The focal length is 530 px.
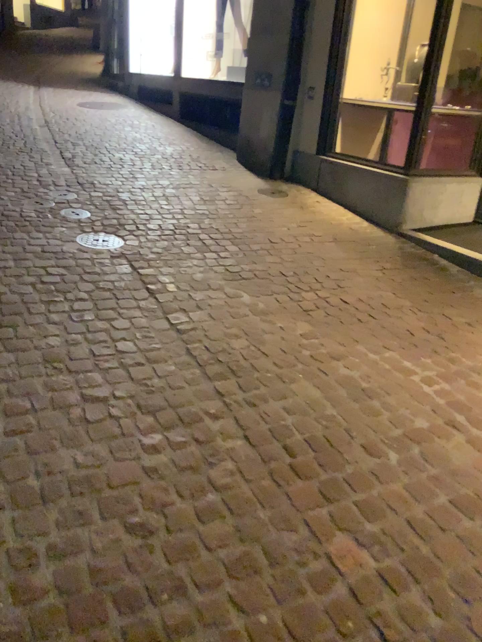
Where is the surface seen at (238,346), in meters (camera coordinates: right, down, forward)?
(-0.01, 0.15, 2.52)

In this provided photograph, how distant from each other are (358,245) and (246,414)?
2.31m

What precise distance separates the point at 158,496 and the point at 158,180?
358 centimetres

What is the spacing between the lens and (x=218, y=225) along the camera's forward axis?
4.00 meters

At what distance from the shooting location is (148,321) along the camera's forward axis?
262 cm

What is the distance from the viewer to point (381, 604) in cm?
144

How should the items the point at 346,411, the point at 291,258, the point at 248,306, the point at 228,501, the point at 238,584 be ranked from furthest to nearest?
the point at 291,258, the point at 248,306, the point at 346,411, the point at 228,501, the point at 238,584

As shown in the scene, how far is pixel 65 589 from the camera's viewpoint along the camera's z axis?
1.36 m

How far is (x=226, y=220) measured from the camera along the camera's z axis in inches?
162

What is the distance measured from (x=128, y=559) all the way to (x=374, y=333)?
1790 mm

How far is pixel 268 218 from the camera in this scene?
4.30m

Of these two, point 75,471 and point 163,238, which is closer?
point 75,471

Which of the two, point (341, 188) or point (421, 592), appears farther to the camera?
point (341, 188)

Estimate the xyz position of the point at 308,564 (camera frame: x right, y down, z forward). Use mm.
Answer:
(198, 724, 1529)

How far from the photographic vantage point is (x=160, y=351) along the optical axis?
2395 millimetres

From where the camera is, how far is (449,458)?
1.99 meters

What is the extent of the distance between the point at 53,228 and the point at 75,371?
165 cm

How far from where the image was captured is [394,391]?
235 cm

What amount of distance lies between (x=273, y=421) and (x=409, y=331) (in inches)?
46.5

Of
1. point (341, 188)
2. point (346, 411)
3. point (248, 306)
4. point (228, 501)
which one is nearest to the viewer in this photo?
point (228, 501)

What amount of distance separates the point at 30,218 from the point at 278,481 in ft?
8.71

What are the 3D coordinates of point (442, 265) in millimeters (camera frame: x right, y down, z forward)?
(1464, -350, 3842)
